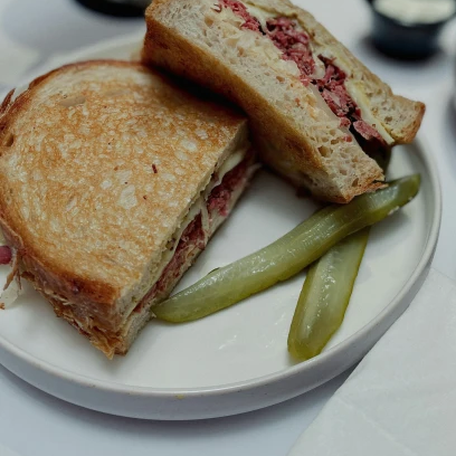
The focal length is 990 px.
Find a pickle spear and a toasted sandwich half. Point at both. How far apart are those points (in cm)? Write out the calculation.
Pickle spear: at (285, 253), depth ≈ 39.7 cm
Toasted sandwich half: at (281, 81), depth ≈ 42.6 cm
Gap in the image plane ≈ 7.0 cm
Depth gap = 42.6 − 39.7 = 2.9 cm
Total distance = √(gap in the image plane² + depth gap²) = √(7.0² + 2.9²) = 7.6 cm
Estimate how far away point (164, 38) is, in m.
0.425
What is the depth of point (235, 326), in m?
0.380
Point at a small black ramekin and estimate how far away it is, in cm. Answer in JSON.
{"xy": [407, 32], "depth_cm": 52.9}
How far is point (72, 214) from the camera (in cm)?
38.6
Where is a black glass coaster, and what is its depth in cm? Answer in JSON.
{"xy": [103, 2], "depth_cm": 58.2}
